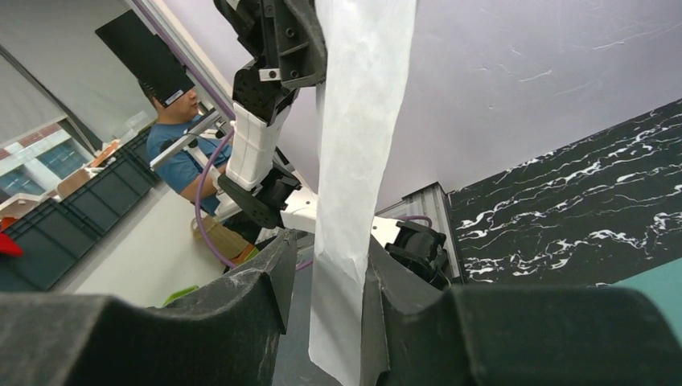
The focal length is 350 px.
- How far does the spot at pixel 301,205 lie from the point of view of this shot? (in inches) Roughly is fine. Digits only.
= 23
- Depth of the spot at pixel 470,36 from the viewer? (in inches) Roughly is fine. Digits only.
= 25
- how far apart the spot at pixel 301,205 and the spot at pixel 470,36
(in inches) Roughly is fine. Digits only.
= 17
- From the spot at pixel 68,111, how far is the spot at pixel 449,29? (in inches) Roughly is fine. Digits only.
= 115
- Tell me if the spot at pixel 240,204 is beyond 51 inches from the camera. Return a boolean.
= false
- how far is the spot at pixel 121,316 from the spot at pixel 240,204 in real life
(in inches) Roughly is fine. Digits only.
= 22
